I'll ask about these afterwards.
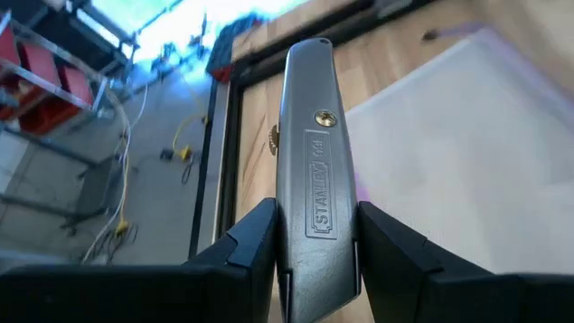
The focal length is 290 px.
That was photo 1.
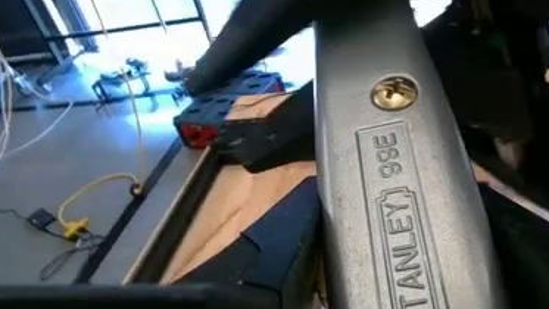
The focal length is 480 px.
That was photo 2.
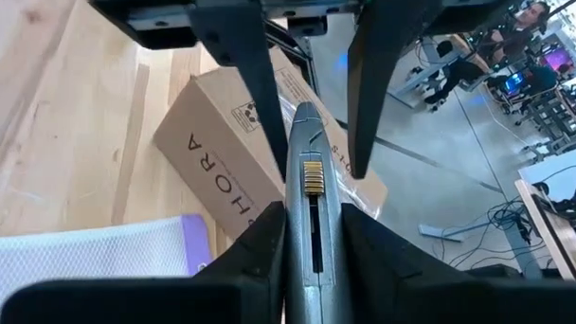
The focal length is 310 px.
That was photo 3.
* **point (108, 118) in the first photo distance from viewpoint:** 11.2 feet
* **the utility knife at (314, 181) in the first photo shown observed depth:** 0.3 feet
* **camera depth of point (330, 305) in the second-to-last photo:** 0.3 feet
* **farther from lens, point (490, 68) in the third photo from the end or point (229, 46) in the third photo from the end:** point (229, 46) in the third photo from the end
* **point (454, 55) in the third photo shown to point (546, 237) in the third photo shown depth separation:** 4.1 feet
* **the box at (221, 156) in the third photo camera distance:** 1.1 feet
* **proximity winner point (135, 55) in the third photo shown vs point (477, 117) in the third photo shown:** point (135, 55) in the third photo shown
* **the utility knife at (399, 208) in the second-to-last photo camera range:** 0.3 feet
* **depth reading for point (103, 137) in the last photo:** 1.1 feet
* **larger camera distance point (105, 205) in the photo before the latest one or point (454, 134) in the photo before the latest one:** point (105, 205) in the photo before the latest one
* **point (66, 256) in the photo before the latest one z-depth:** 7.2 feet
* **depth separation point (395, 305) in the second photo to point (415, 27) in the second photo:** 0.1 feet
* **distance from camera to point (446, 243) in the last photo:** 8.8 feet
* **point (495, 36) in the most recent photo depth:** 10.1 feet
